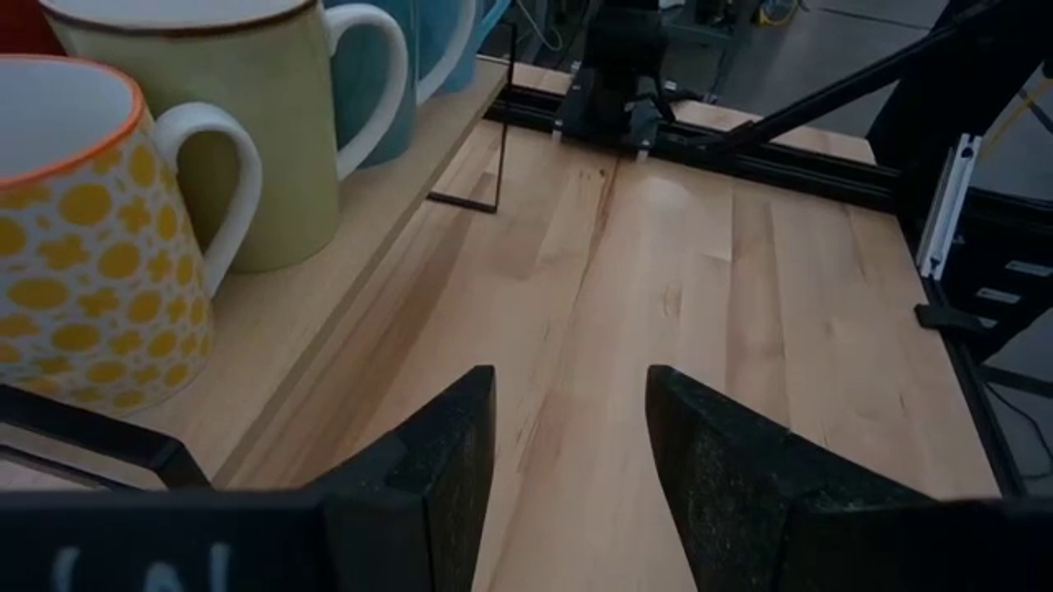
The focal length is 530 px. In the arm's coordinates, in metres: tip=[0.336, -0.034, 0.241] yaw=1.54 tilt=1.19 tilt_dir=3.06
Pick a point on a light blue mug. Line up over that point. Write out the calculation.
Light blue mug: at (359, 60)
Spot straight below the gripper: below the picture
Offset right in the picture ≈ -0.094 m
Offset up in the picture ≈ 0.204 m
Picture right, in the arm's axes = (cos(yaw), sin(yaw)) = (cos(1.54), sin(1.54)) = (0.031, 1.000)
Picture up, in the arm's axes = (-sin(yaw), cos(yaw)) = (-1.000, 0.031)
Move = offset right × picture right + offset up × picture up = -0.094 × (0.031, 1.000) + 0.204 × (-1.000, 0.031) = (-0.207, -0.088) m
Target = tip + move = (0.336, -0.034) + (-0.207, -0.088) = (0.129, -0.122) m
Distance to move = √((-0.207)² + (-0.088)²) = 0.225 m
Lined up before moving (within 0.02 m)? 0.225 ≥ 0.02, so no
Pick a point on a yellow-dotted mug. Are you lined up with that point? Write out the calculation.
Yellow-dotted mug: at (107, 277)
Spot straight below the gripper: below the picture
Offset right in the picture ≈ -0.135 m
Offset up in the picture ≈ 0.054 m
Picture right, in the arm's axes = (cos(yaw), sin(yaw)) = (cos(1.54), sin(1.54)) = (0.031, 1.000)
Picture up, in the arm's axes = (-sin(yaw), cos(yaw)) = (-1.000, 0.031)
Move = offset right × picture right + offset up × picture up = -0.135 × (0.031, 1.000) + 0.054 × (-1.000, 0.031) = (-0.058, -0.133) m
Target = tip + move = (0.336, -0.034) + (-0.058, -0.133) = (0.278, -0.167) m
Distance to move = √((-0.058)² + (-0.133)²) = 0.145 m
Lined up (within 0.02 m)? 0.145 ≥ 0.02, so no
